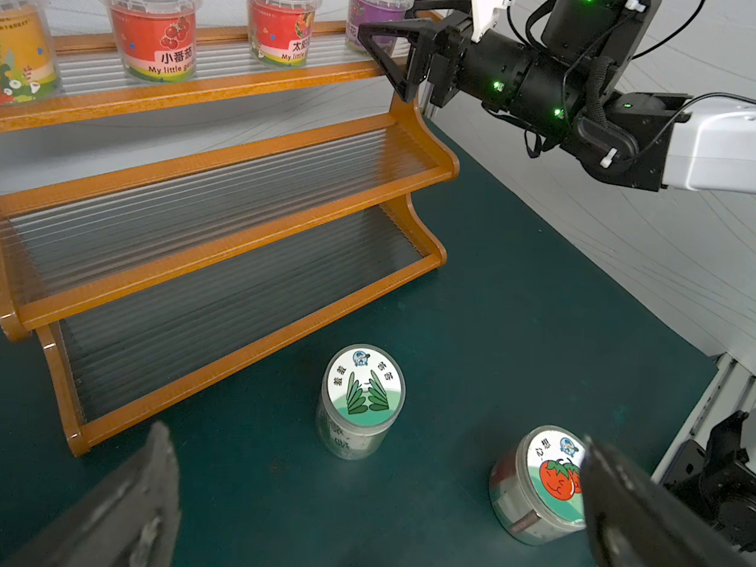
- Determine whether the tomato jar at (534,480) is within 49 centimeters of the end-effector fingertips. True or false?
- True
